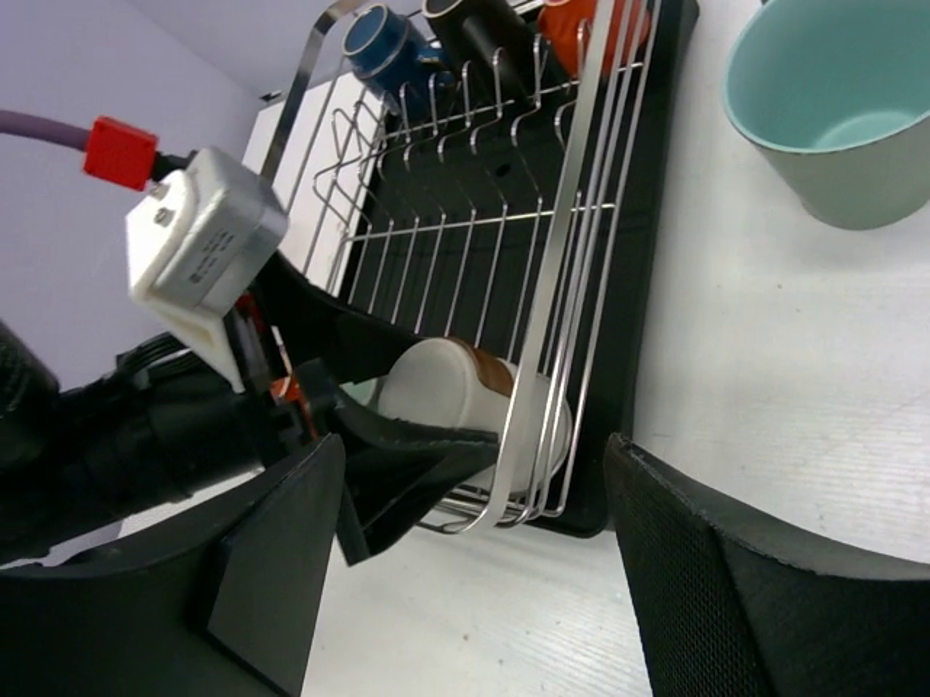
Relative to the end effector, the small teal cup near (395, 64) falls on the left.
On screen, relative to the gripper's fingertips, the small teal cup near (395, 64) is higher.
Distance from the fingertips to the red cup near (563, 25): 0.330 meters.
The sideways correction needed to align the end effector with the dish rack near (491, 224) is 0.013 meters right.
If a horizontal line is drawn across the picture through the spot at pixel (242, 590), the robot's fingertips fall above it.
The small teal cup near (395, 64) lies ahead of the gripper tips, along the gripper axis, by 0.391 meters.
